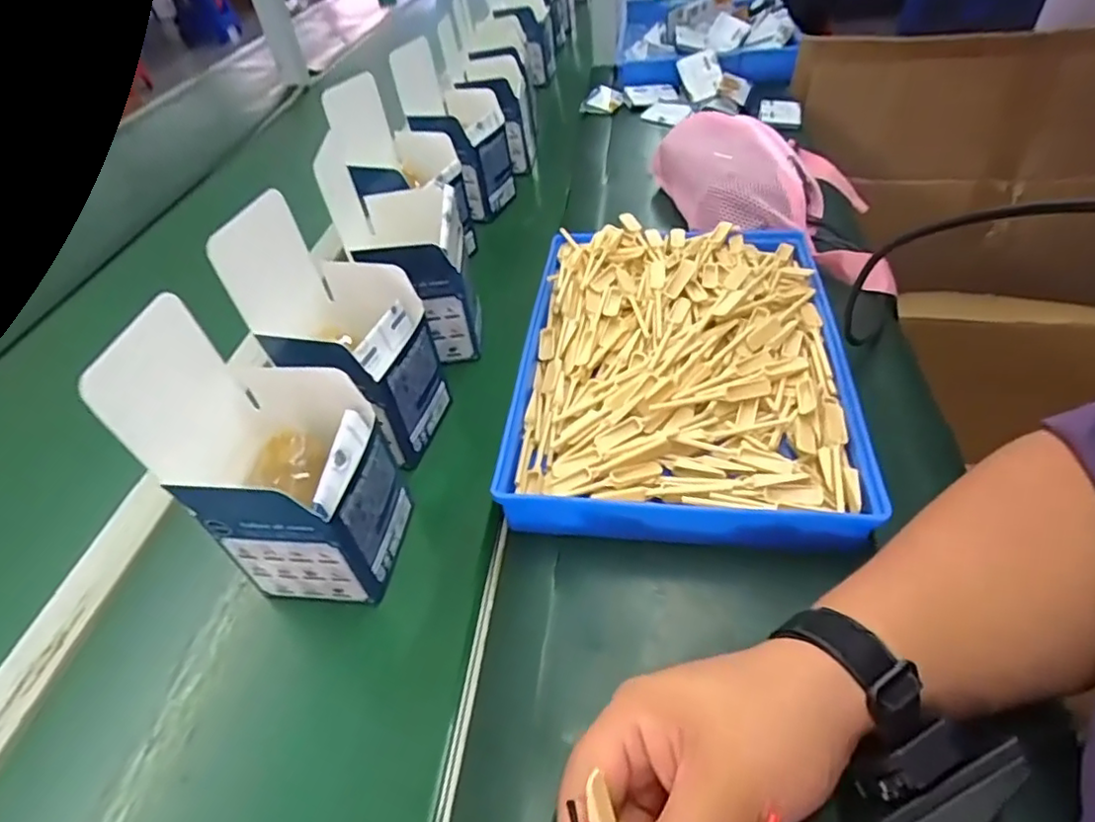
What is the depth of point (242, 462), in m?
0.303
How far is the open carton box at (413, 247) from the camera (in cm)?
52.3
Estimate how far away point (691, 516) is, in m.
0.450
